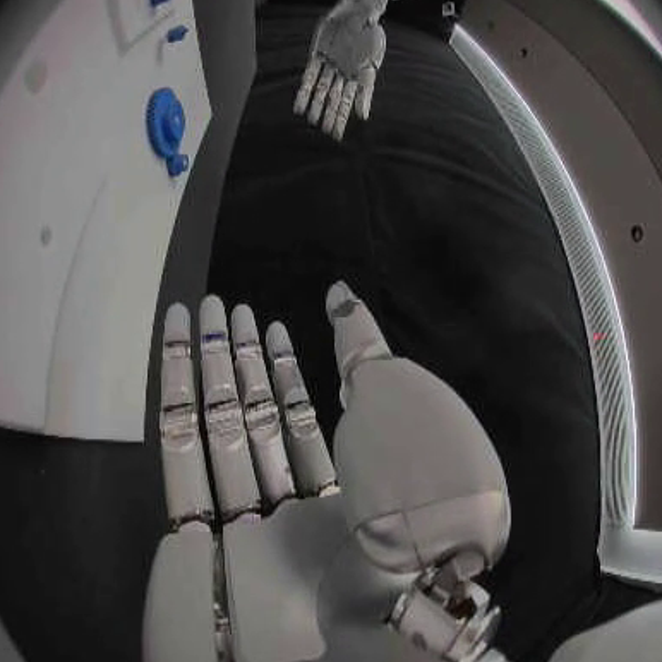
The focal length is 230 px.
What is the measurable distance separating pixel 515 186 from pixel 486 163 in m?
0.22

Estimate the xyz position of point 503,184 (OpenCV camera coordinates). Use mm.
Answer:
(973, -705, 1022)

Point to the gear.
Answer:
(165, 122)

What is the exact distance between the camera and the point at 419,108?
1.14 metres

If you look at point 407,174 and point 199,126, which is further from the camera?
point 407,174

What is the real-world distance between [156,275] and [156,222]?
0.05 metres

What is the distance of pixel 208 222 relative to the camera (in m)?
0.37

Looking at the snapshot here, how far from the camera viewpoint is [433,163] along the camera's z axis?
96.3cm

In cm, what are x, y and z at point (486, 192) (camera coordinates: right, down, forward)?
(78.2, -58.9, 96.1)

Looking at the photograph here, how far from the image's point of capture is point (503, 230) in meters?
0.89

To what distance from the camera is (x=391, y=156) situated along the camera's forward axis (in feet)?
3.08

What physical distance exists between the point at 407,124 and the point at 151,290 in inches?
53.37

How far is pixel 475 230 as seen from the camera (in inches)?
33.83

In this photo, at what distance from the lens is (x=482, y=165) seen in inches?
41.05

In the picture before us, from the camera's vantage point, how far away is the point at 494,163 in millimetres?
1078

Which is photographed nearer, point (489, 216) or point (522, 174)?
point (489, 216)

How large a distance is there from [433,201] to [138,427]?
3.502ft

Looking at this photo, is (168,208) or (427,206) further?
(427,206)
